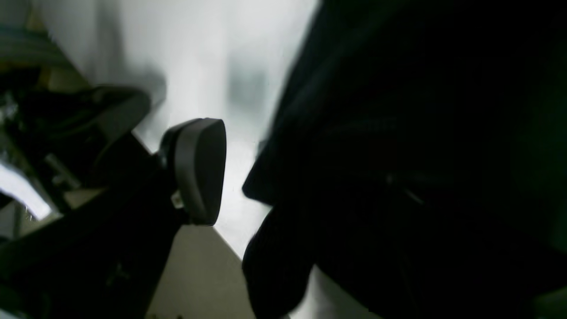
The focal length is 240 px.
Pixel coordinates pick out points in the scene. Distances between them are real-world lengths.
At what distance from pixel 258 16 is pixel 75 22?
31.1 cm

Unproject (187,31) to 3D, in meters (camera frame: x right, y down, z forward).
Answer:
(-0.090, -0.120, 0.226)

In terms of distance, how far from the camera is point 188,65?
22.9cm

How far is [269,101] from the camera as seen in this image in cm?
18.9

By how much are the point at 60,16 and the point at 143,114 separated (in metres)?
0.268

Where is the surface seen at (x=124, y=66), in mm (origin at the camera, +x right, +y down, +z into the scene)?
(-185, -108, 281)

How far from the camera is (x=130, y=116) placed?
0.782 feet

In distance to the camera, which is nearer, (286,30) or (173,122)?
(286,30)

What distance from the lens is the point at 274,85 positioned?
185 mm

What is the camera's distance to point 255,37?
18.9cm

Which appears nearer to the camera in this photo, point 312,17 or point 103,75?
point 312,17

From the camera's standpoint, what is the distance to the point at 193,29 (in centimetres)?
22.1

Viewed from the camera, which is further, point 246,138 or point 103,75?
point 103,75

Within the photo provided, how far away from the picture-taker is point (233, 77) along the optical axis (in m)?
0.205

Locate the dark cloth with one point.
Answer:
(398, 155)

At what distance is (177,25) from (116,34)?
4.29 inches

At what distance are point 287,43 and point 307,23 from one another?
0.75 inches

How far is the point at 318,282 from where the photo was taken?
0.609 feet
